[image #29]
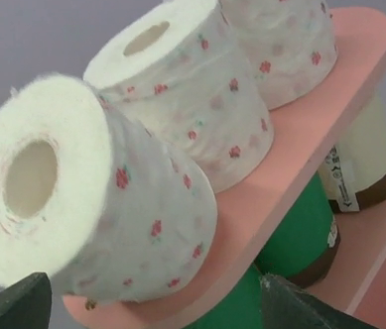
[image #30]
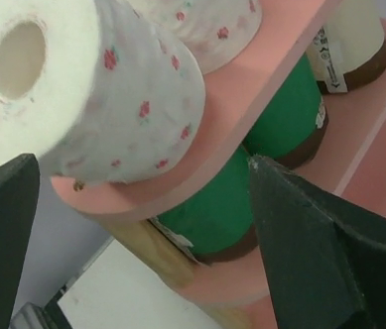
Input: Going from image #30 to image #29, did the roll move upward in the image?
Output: no
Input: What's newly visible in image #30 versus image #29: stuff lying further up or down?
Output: down
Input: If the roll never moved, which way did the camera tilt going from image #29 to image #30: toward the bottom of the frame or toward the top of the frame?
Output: toward the bottom of the frame
